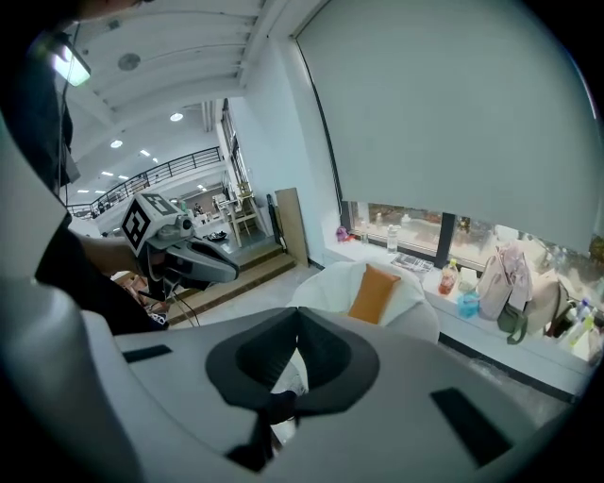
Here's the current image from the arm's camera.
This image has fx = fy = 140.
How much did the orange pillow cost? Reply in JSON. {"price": null, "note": "can't tell from the photo"}
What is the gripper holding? Nothing that can be seen
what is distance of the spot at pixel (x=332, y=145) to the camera 1.13 m
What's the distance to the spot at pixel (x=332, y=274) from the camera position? 0.98 m
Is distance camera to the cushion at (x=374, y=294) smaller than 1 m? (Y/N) Y
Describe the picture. A fisheye view from a gripper shows a bright indoor space with a round white chair, a windowsill full of bottles and bags under a large blind, and another device with a black-and-white marker on the left.
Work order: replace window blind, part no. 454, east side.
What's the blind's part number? The part number is 454.
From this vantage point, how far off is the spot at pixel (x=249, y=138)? 2.05 m
